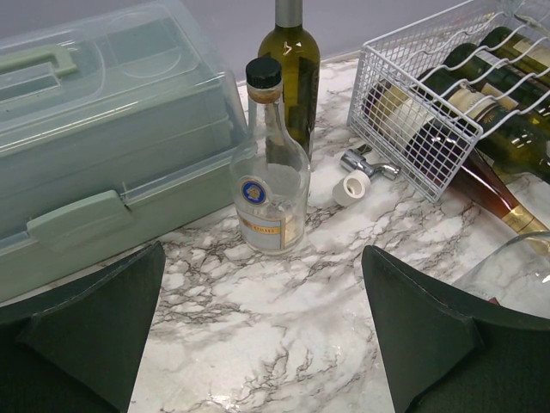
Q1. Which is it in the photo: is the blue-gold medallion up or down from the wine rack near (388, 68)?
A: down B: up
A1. A

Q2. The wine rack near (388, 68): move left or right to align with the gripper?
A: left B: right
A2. A

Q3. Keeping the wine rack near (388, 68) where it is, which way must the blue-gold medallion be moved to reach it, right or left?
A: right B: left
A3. A

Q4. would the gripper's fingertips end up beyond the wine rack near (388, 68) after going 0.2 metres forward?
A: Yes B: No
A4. B

